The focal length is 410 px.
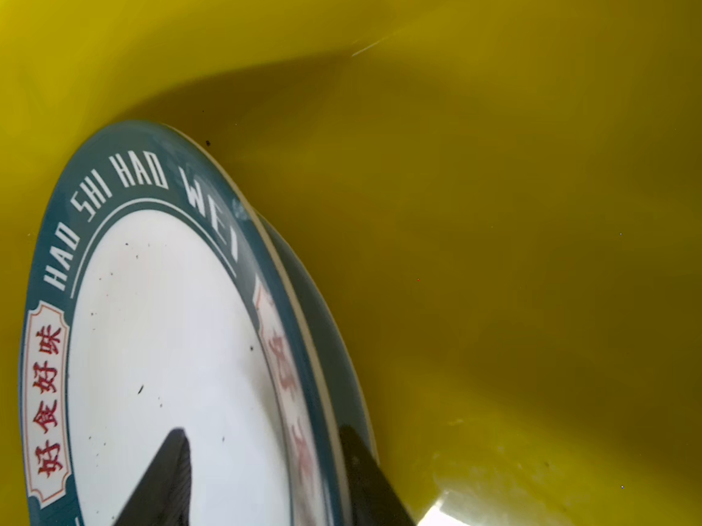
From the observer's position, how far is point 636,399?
0.121 metres

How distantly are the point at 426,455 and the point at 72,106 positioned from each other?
15.2cm

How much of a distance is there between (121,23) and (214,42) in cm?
2.5

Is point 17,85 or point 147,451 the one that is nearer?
point 17,85

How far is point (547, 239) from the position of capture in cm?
12.3

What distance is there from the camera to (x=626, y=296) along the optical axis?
11.9cm

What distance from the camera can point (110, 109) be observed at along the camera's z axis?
0.120m

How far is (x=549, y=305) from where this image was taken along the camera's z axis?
125 millimetres

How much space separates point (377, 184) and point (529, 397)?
2.75 inches

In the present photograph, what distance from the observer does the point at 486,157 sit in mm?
125

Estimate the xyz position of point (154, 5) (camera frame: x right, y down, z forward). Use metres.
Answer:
(-0.047, -0.059, 0.086)

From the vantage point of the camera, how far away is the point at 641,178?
11.5 centimetres

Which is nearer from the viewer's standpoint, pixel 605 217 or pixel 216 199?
pixel 216 199

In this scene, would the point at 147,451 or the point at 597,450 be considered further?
the point at 147,451

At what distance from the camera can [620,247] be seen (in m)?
0.118

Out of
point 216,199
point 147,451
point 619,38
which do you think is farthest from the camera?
point 147,451

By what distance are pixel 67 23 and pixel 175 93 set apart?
0.041m

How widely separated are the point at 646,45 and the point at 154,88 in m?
0.131

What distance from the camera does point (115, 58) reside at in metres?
0.099

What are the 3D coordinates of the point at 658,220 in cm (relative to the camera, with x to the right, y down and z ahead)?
(7.0, -1.1, 11.5)

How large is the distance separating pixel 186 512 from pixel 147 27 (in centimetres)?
10.8

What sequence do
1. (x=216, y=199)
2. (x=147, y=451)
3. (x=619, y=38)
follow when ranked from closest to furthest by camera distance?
(x=216, y=199) < (x=619, y=38) < (x=147, y=451)

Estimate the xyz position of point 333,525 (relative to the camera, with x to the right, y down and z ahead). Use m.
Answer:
(-0.004, 0.040, 0.072)
